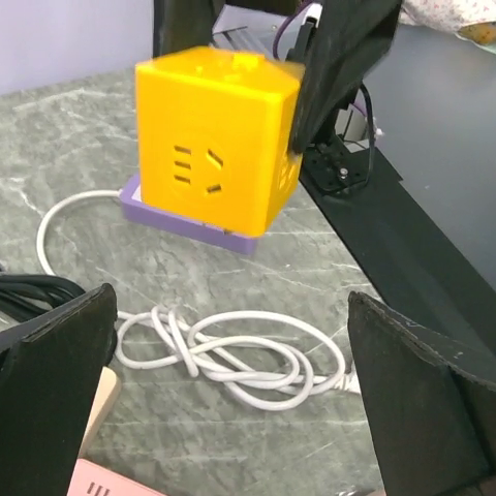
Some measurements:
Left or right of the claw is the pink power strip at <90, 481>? left
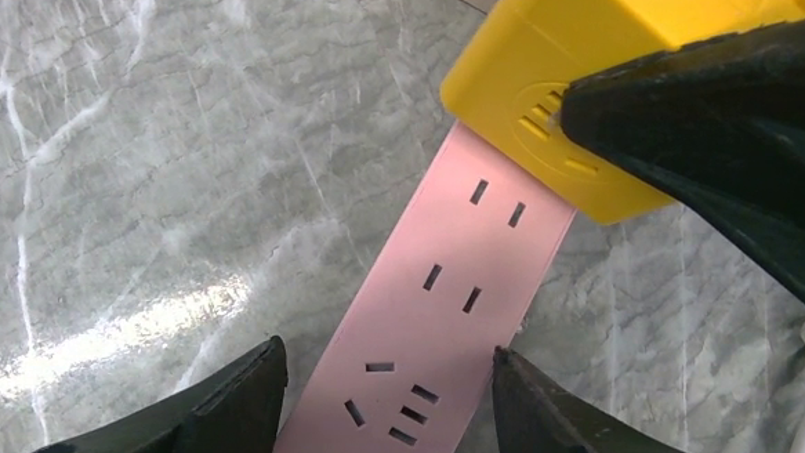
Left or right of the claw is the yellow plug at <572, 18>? right
